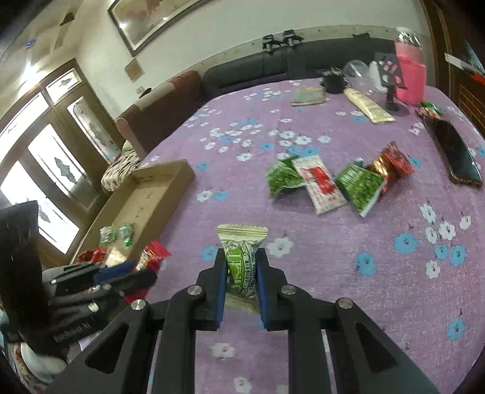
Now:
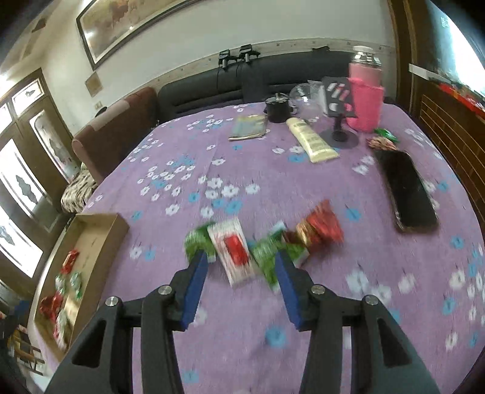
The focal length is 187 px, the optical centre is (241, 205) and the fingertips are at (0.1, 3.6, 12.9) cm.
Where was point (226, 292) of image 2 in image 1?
[311, 221]
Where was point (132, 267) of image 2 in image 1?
[200, 208]
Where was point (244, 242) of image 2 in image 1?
[328, 173]
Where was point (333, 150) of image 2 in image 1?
[389, 114]
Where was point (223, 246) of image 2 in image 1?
[309, 175]
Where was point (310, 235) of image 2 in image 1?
[387, 167]
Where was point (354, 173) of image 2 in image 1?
[410, 133]
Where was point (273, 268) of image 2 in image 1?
[361, 190]
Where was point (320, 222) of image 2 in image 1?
[394, 157]
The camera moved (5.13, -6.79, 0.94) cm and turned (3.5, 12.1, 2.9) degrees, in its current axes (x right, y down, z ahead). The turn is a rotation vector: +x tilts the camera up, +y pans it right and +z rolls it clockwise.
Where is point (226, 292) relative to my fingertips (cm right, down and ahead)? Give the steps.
Same point in image 1: (311, 221)
Lens distortion: too large to triangulate
Depth by eye ≈ 18.5 cm
Right of the camera ≈ -1.6 cm
Down from the camera ≈ 9.4 cm
From the fingertips = (right, down, depth) - fingertips = (-1.6, 9.4, 18.5) - (0.1, 3.6, 12.9) = (-1.7, 5.8, 5.6) cm
Would the fingertips close on that exact spot? no
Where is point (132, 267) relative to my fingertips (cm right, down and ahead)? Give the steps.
Same point in image 1: (200, 208)
Lens distortion: too large to triangulate
Depth by eye ≈ 23.5 cm
Right of the camera ≈ -16.5 cm
Down from the camera ≈ 9.3 cm
From the fingertips = (right, down, depth) - fingertips = (-16.5, 9.3, 23.5) - (0.1, 3.6, 12.9) = (-16.6, 5.7, 10.6) cm
Would the fingertips close on that exact spot? no
